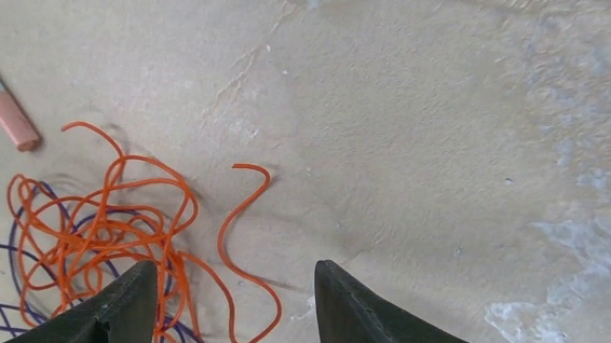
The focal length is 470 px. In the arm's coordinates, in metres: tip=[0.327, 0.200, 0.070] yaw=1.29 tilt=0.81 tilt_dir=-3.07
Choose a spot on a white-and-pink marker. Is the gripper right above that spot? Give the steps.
White-and-pink marker: pixel (26, 133)
Going straight down, the gripper lands at: (283, 236)
Offset right in the image: about -0.130 m
Offset up in the image: about 0.046 m
Image right, in the arm's axes = (cos(yaw), sin(yaw)) = (cos(1.29), sin(1.29)) = (0.277, 0.961)
Image up, in the arm's axes = (-sin(yaw), cos(yaw)) = (-0.961, 0.277)
Move = offset right * image right + offset up * image up = -0.130 * (0.277, 0.961) + 0.046 * (-0.961, 0.277) = (-0.080, -0.112) m
Goal = tip + move = (0.327, 0.200) + (-0.080, -0.112) = (0.247, 0.088) m
Length of the move = sqrt((-0.080)^2 + (-0.112)^2) = 0.138 m
Lined up (within 0.02 m)? 0.138 >= 0.02, so no
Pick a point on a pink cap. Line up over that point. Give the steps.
Pink cap: pixel (0, 100)
Going straight down, the gripper lands at: (283, 236)
Offset right in the image: about -0.143 m
Offset up in the image: about 0.063 m
Image right, in the arm's axes = (cos(yaw), sin(yaw)) = (cos(1.29), sin(1.29)) = (0.277, 0.961)
Image up, in the arm's axes = (-sin(yaw), cos(yaw)) = (-0.961, 0.277)
Move = offset right * image right + offset up * image up = -0.143 * (0.277, 0.961) + 0.063 * (-0.961, 0.277) = (-0.100, -0.120) m
Goal = tip + move = (0.327, 0.200) + (-0.100, -0.120) = (0.227, 0.080) m
Length of the move = sqrt((-0.100)^2 + (-0.120)^2) = 0.156 m
Lined up before moving (within 0.02 m)? 0.156 >= 0.02, so no
